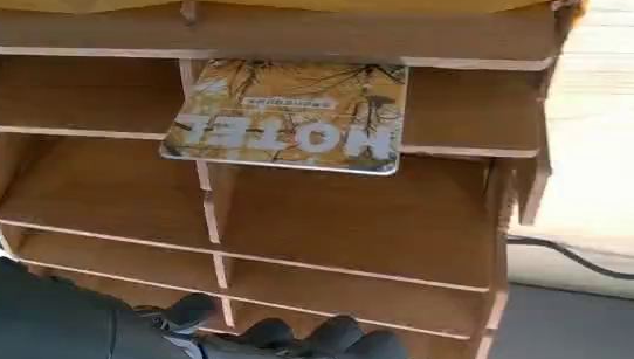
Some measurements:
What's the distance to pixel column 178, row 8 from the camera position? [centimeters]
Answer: Approximately 15.1 centimeters.
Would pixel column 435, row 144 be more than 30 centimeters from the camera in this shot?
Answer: No.
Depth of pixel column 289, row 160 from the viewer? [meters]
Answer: Approximately 0.116 meters.
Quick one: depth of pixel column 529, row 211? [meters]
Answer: Approximately 0.155 meters.
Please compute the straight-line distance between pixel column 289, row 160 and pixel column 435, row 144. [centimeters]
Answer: Approximately 5.0 centimeters.
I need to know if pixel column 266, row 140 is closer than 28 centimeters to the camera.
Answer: Yes.
